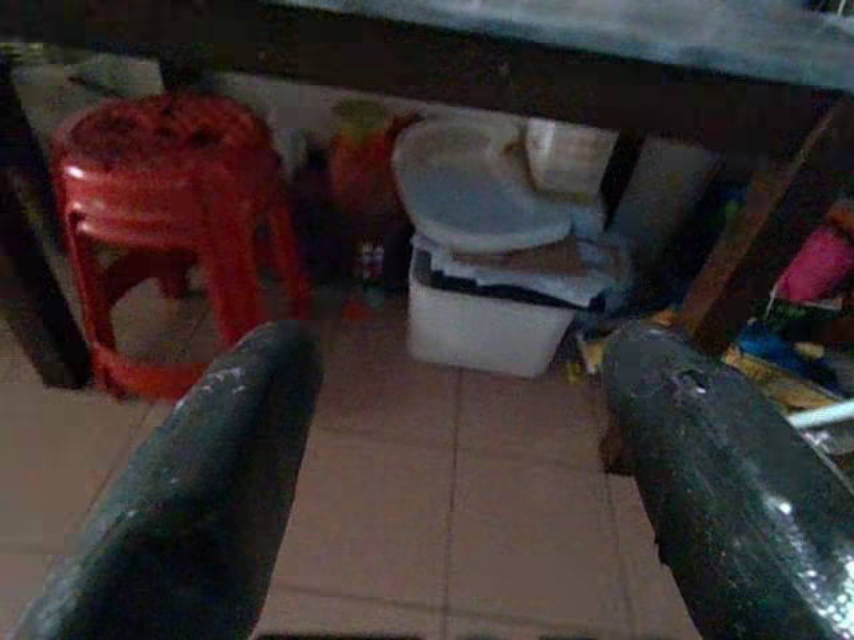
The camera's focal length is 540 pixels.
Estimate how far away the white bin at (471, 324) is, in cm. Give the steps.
Real size ≈ 28.3 cm
Endpoints: (410, 300), (551, 357)
Size in the image = √((551 − 410)² + (357 − 300)²) = 152 px
Distance = focal length × real size / size in the image = 540 × 28.3 / 152 = 100.5 cm
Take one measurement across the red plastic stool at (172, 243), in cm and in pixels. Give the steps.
Real size ≈ 30.8 cm
Endpoints: (72, 265), (289, 218)
Size in the image = √((289 − 72)² + (265 − 218)²) = 222 px
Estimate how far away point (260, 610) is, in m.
0.071
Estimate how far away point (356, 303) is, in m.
1.131
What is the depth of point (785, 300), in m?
0.958
